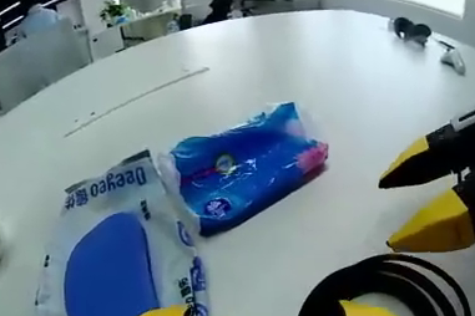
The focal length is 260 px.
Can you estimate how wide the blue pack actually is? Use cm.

7.6cm

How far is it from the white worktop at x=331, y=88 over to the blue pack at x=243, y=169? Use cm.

23.5cm

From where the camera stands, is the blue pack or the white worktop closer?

The blue pack

